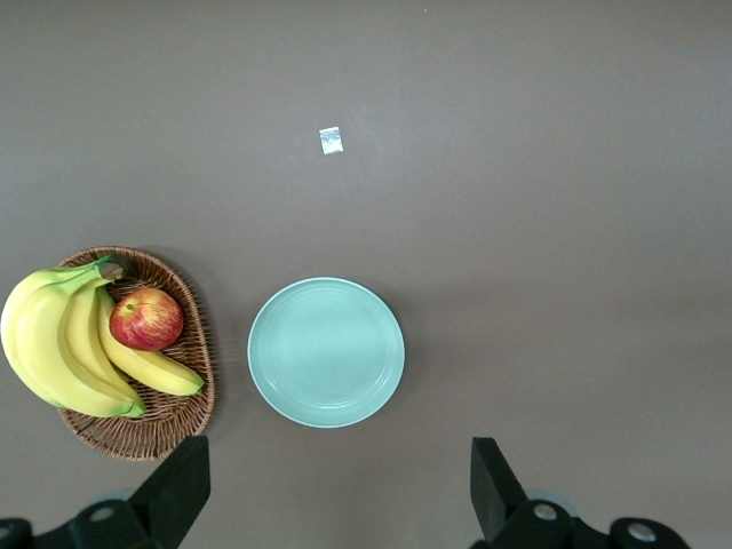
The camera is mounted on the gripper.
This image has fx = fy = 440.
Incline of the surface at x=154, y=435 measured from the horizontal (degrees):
26 degrees
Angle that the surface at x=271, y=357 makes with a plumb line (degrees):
62 degrees
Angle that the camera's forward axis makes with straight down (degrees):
9 degrees
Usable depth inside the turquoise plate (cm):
2.0 cm
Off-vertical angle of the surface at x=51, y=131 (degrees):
90 degrees
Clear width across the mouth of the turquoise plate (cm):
18.6 cm
